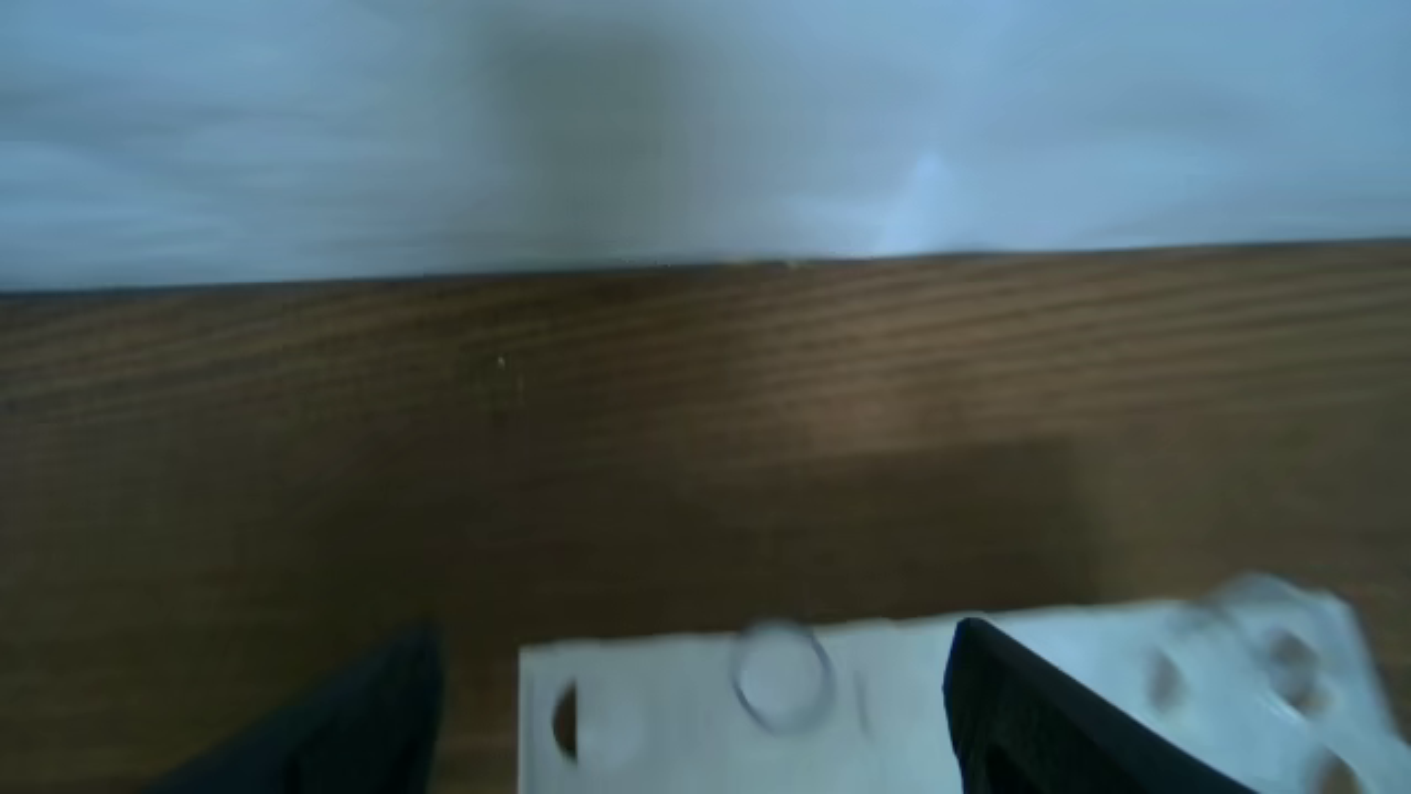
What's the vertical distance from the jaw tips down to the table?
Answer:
145mm
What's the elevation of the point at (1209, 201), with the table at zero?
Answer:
30mm
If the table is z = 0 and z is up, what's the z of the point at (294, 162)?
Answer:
66mm
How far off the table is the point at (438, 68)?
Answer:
100mm
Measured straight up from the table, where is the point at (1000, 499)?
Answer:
0mm
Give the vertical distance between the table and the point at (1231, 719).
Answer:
87mm
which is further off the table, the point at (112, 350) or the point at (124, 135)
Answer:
The point at (124, 135)
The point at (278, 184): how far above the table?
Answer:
56mm
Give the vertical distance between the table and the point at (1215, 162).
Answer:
51mm
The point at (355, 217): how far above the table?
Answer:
38mm
